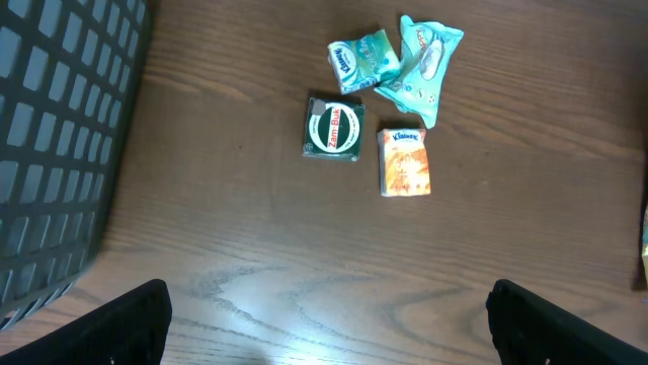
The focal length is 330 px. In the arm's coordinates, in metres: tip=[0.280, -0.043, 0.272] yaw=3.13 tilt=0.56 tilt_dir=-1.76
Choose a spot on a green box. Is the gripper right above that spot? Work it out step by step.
Green box: pixel (336, 117)
Spot straight below the gripper: (297, 235)
Gap right in the image: about 0.038 m
Gap up in the image: about 0.130 m
Image right, in the arm's axes = (cos(yaw), sin(yaw)) = (cos(3.13), sin(3.13)) = (-1.000, 0.012)
Image up, in the arm's axes = (-sin(yaw), cos(yaw)) = (-0.012, -1.000)
Move = gap right * image right + gap up * image up = 0.038 * (-1.000, 0.012) + 0.130 * (-0.012, -1.000) = (-0.040, -0.130) m
New position = tip + move = (0.280, -0.043) + (-0.040, -0.130) = (0.240, -0.173) m
Length of the move = sqrt((-0.040)^2 + (-0.130)^2) = 0.136 m
Lined up (within 0.02 m)? 0.136 >= 0.02, so no
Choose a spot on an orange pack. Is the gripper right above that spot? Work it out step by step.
Orange pack: pixel (403, 156)
Spot straight below the gripper: (297, 235)
Gap right in the image: about 0.111 m
Gap up in the image: about 0.087 m
Image right, in the arm's axes = (cos(yaw), sin(yaw)) = (cos(3.13), sin(3.13)) = (-1.000, 0.012)
Image up, in the arm's axes = (-sin(yaw), cos(yaw)) = (-0.012, -1.000)
Move = gap right * image right + gap up * image up = 0.111 * (-1.000, 0.012) + 0.087 * (-0.012, -1.000) = (-0.112, -0.086) m
New position = tip + move = (0.280, -0.043) + (-0.112, -0.086) = (0.168, -0.129) m
Length of the move = sqrt((-0.112)^2 + (-0.086)^2) = 0.141 m
Lined up (within 0.02 m)? 0.141 >= 0.02, so no
